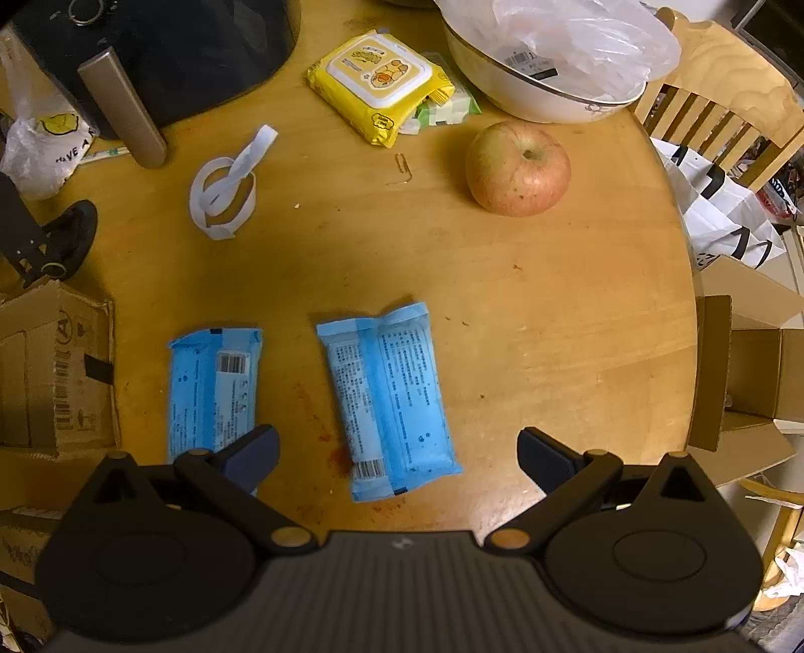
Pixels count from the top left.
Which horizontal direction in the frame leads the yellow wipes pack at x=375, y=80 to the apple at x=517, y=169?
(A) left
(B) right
(B) right

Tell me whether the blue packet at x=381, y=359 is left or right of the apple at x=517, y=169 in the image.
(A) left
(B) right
(A) left

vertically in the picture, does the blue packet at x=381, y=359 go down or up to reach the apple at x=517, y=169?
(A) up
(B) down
(A) up

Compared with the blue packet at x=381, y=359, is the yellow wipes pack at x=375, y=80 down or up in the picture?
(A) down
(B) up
(B) up

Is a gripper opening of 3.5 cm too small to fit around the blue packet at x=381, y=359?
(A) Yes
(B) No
(A) Yes

